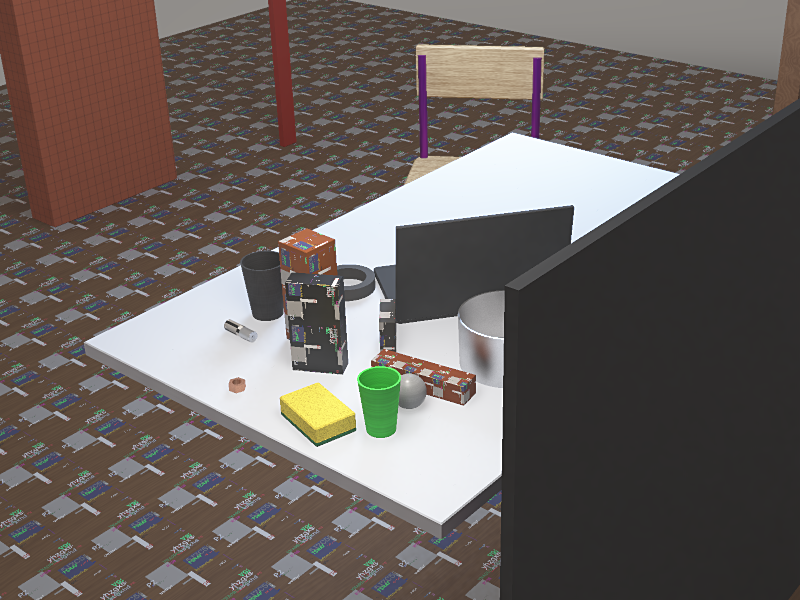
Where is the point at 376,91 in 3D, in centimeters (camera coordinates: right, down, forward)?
(-12.4, -109.7, 609.1)

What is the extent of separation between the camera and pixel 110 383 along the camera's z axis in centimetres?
362.7

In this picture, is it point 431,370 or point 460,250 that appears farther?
point 460,250

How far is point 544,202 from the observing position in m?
2.571

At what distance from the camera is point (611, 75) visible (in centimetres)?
621.4

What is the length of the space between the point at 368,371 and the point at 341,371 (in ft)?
0.561

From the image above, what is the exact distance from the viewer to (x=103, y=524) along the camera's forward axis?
302.0cm

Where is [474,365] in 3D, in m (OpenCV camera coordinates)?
(0.123, 0.108, 1.918)

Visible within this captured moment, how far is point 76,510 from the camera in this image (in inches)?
121.05

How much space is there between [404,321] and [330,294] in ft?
0.829

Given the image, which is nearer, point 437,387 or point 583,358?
point 583,358

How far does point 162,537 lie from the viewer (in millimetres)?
2967

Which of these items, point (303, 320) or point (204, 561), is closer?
point (303, 320)

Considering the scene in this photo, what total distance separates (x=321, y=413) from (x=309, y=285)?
22.2cm

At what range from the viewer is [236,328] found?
2.076 meters

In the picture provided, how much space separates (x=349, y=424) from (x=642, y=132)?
3.964m

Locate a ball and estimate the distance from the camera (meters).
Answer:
(411, 391), 1.830 meters

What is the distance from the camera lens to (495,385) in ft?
6.272

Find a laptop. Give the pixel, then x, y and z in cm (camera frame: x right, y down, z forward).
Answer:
(467, 258), at (12.0, -7.4, 205.6)
